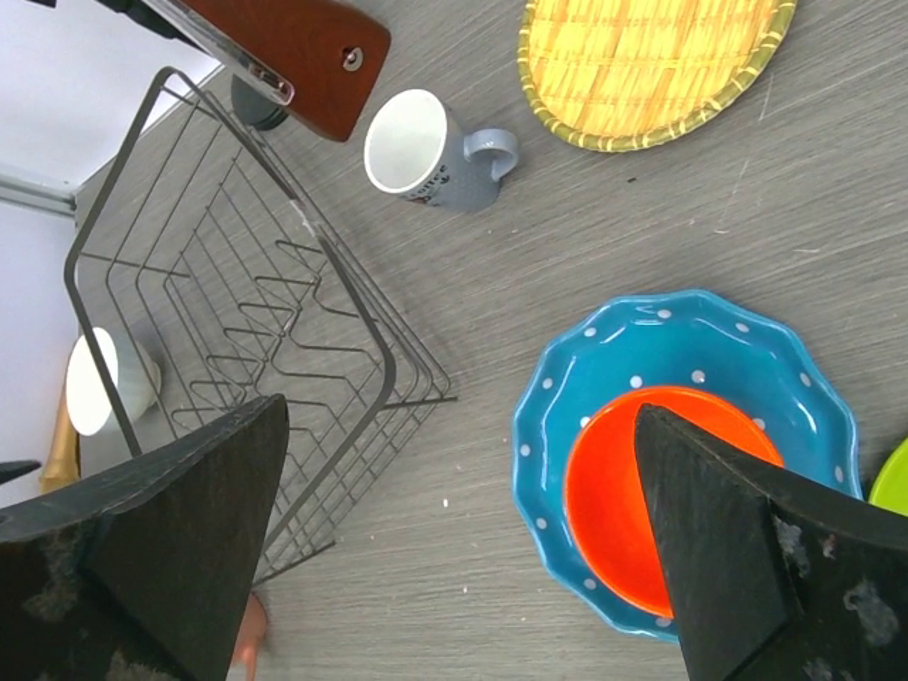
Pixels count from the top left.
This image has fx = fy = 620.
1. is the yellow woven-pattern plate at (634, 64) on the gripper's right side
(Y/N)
Y
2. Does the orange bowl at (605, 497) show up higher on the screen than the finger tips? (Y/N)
N
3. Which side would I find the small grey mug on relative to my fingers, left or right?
left
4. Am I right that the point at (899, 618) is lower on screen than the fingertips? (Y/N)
Y
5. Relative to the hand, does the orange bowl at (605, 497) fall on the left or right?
right
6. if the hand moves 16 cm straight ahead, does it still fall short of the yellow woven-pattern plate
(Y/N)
Y
